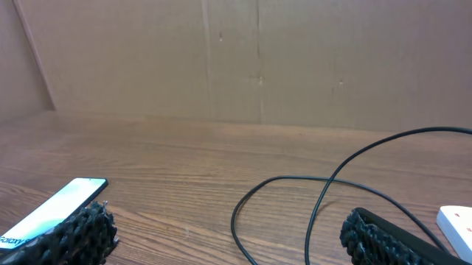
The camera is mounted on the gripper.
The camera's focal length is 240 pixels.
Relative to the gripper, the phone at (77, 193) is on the left.
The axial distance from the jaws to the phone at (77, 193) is 25.7 centimetres.
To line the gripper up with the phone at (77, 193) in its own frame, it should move 27.3 centimetres to the left and 19.9 centimetres down.
